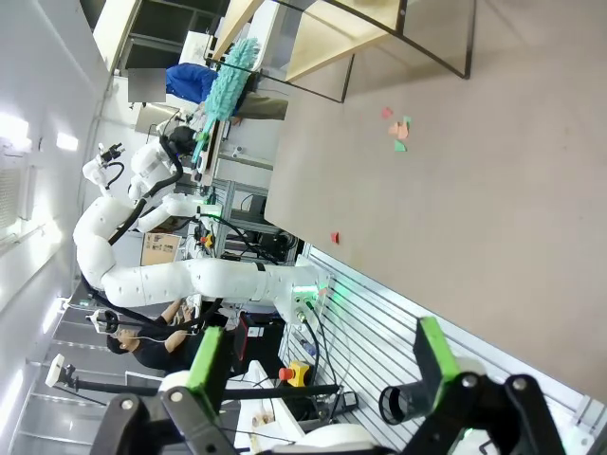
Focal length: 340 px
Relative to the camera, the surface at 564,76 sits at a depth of 310 mm.
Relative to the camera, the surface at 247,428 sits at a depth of 1153 mm.
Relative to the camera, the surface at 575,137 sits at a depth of 303 mm.
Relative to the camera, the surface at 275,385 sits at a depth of 1065 mm.
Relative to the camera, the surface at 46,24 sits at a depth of 1970 mm.
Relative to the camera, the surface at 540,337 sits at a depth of 322 mm.
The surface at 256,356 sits 2286 mm from the camera.
